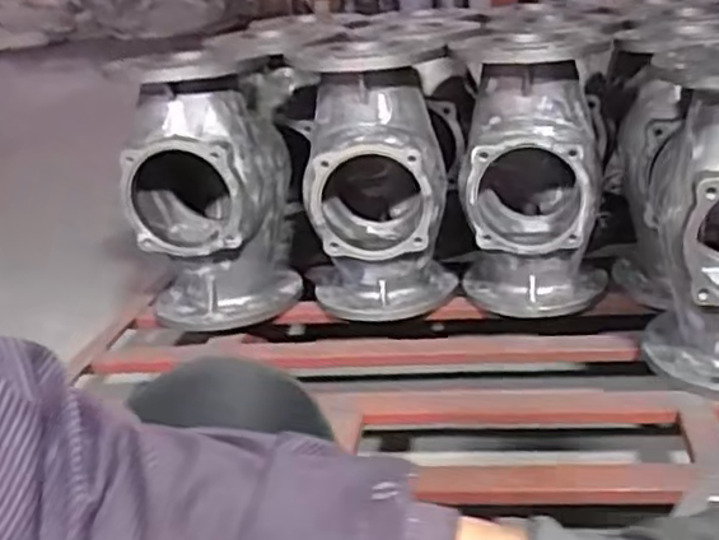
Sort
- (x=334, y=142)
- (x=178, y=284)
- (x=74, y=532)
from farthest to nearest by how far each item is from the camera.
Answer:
(x=178, y=284)
(x=334, y=142)
(x=74, y=532)

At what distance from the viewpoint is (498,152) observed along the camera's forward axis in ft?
3.475

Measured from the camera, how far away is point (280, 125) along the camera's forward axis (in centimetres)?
134.7

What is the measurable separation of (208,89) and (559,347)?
0.593m

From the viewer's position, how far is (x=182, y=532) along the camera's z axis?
0.262 metres

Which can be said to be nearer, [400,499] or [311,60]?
[400,499]

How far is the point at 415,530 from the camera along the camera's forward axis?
271mm

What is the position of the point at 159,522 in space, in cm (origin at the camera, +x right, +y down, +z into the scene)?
(-6.1, 7.9, 26.2)

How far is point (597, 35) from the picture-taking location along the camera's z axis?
117.5cm

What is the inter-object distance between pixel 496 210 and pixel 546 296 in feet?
0.532

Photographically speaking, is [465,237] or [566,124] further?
[465,237]

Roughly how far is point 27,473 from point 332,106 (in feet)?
3.076

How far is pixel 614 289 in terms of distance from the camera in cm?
116.4

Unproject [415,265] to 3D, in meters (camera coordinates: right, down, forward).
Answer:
(0.086, -0.007, 1.196)

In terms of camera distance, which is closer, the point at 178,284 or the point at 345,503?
the point at 345,503

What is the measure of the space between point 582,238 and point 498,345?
0.189 m

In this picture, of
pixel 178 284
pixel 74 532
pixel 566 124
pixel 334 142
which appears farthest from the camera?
pixel 178 284

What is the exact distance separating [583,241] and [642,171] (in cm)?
12.5

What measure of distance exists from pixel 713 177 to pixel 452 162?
0.562m

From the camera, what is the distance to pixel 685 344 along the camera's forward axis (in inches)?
37.56

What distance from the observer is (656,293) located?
110.8 cm

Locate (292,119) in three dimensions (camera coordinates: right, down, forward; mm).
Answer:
(-107, -249, 1337)

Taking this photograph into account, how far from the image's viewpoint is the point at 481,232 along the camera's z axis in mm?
1095
